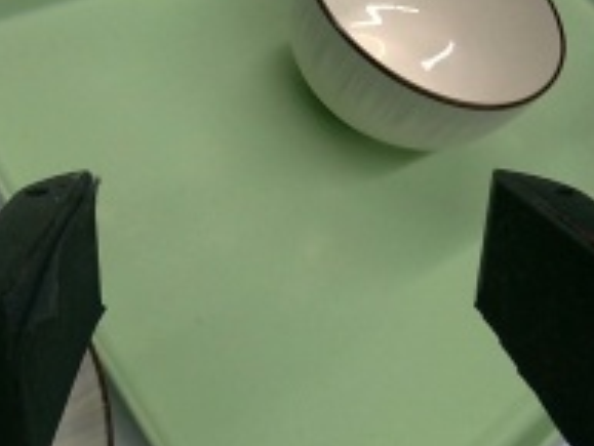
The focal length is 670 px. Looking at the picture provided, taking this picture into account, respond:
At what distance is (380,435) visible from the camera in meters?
0.244

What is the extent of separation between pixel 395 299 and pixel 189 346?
0.087 m

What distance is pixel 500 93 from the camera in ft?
0.943

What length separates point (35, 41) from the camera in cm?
26.7

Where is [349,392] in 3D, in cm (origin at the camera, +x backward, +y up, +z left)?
(-24.7, -6.1, -1.8)

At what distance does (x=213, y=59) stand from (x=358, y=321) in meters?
0.131

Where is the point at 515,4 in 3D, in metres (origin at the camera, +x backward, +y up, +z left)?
(-0.302, 0.097, -0.096)

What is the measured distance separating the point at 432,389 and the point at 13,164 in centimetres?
17.8

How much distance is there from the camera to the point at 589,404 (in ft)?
0.275

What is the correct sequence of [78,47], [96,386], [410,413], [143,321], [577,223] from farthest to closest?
1. [78,47]
2. [410,413]
3. [143,321]
4. [96,386]
5. [577,223]

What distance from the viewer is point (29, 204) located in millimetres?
87

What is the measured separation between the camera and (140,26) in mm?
291

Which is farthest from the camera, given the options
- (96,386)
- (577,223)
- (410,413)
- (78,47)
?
(78,47)

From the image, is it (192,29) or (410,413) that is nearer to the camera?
(410,413)

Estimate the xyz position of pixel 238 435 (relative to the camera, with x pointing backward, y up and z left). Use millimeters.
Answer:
(-225, -71, 20)

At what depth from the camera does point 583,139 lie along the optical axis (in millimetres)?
363

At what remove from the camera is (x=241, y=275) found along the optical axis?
0.253 m

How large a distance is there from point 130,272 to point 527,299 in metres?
0.169

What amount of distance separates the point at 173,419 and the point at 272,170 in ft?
0.361

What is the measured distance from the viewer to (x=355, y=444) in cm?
23.9

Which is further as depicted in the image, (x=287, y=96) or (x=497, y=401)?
(x=287, y=96)

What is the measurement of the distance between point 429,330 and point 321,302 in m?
0.046

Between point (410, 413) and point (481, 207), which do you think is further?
point (481, 207)
